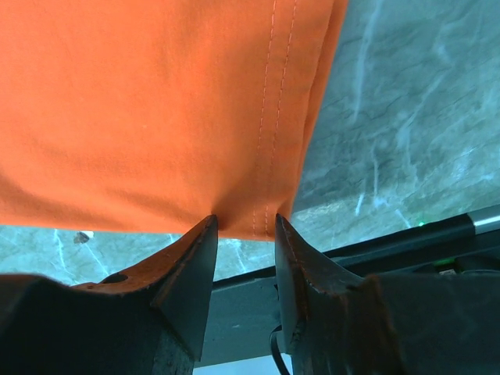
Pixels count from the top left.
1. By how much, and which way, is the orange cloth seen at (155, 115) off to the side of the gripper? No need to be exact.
left by 3 cm
